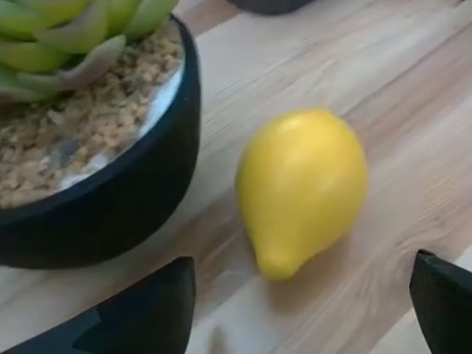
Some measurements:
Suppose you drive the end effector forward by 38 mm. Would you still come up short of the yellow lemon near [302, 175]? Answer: Nope
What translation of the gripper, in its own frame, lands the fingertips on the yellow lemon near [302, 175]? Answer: 1 mm right / 23 mm up / 17 mm forward
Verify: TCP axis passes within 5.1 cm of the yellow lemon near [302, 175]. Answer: Yep
